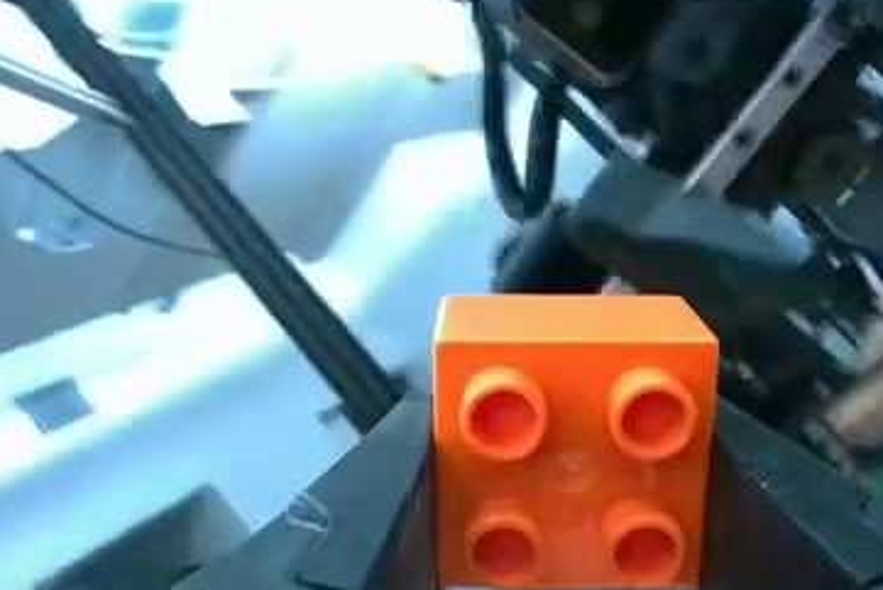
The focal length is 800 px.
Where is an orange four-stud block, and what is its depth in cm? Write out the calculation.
Position in the image: (573, 446)
Edges: (576, 295), (576, 588)
Size in the image = 588 - 295 = 293 px
Physical size: about 3.6 cm
Distance from the camera = focal length * physical size / size in the image = 800 * 3.6 / 293 = 9.8 cm
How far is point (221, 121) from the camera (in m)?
2.778
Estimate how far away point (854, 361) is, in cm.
170.4
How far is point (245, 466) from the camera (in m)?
4.030
